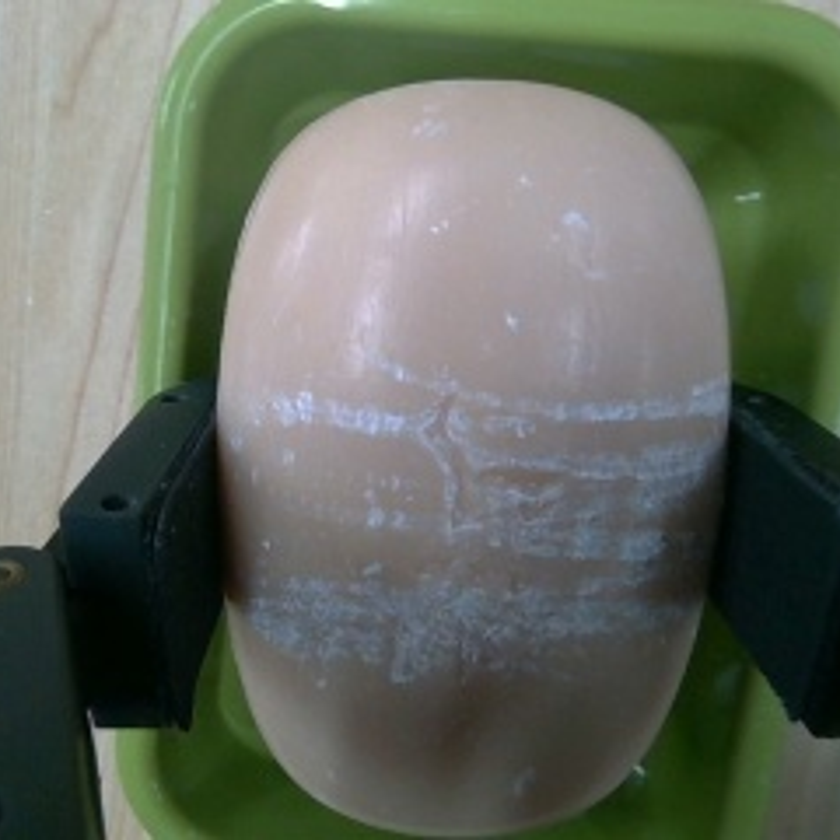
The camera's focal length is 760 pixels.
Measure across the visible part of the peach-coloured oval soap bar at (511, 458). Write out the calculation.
Physical size ≈ 5.1 cm
Edge pixels: (222, 458), (722, 458)
Apparent size = 722 - 222 = 500 px
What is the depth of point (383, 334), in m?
0.07
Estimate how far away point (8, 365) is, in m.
0.14
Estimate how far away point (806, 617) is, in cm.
7.1
